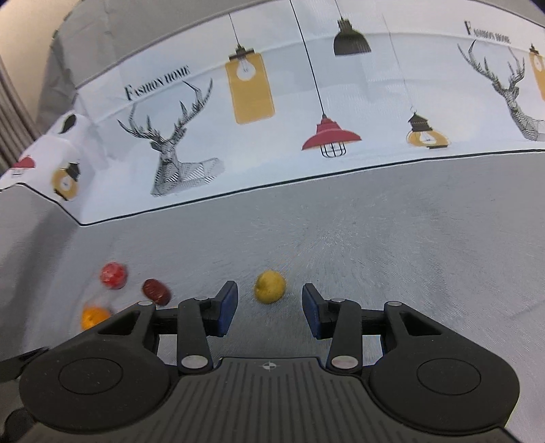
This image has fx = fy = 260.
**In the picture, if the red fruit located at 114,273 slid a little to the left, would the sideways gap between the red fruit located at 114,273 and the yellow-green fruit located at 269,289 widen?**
yes

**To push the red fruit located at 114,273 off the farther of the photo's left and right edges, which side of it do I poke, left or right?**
left

